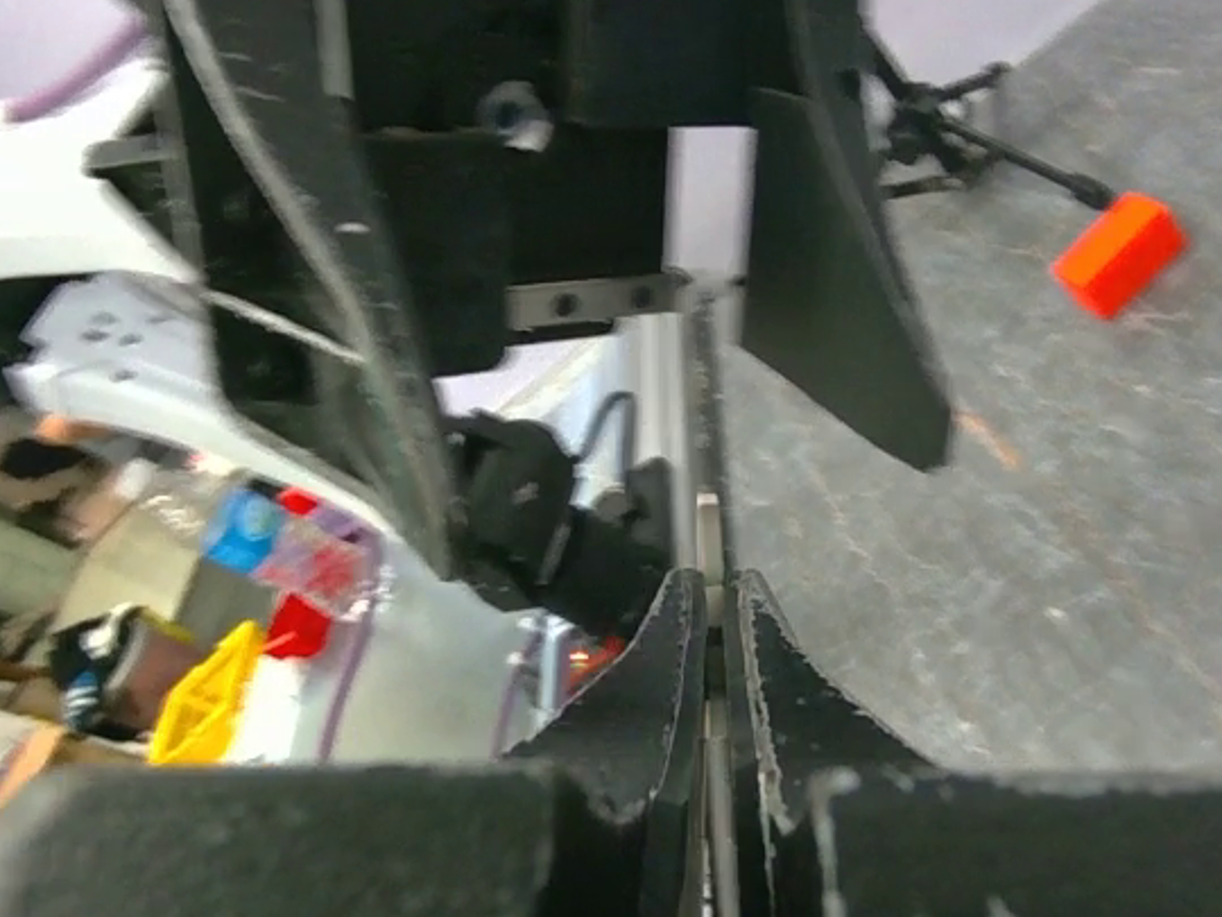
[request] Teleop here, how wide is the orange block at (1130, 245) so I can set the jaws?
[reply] Approximately 3.6 cm.
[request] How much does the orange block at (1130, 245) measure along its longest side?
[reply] Approximately 5.4 cm.
